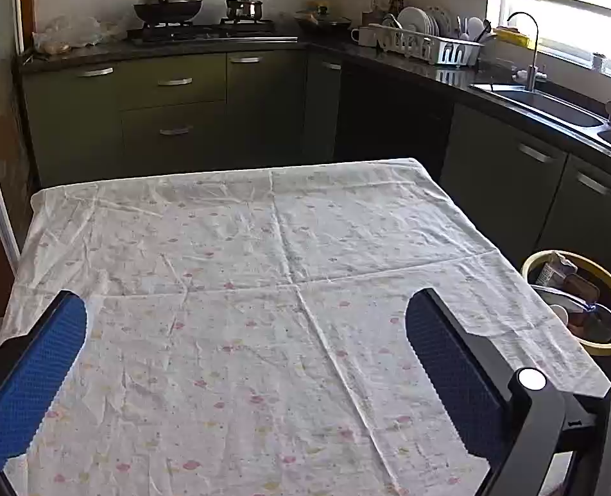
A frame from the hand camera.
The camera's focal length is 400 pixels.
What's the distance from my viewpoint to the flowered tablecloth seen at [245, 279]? 0.419 metres
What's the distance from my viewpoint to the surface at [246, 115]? 1.668 metres
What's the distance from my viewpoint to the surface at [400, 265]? 0.463 metres
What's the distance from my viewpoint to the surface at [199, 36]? 1.495 metres
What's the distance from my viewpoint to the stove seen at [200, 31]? 1.556 metres
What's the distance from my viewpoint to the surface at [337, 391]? 0.317 metres
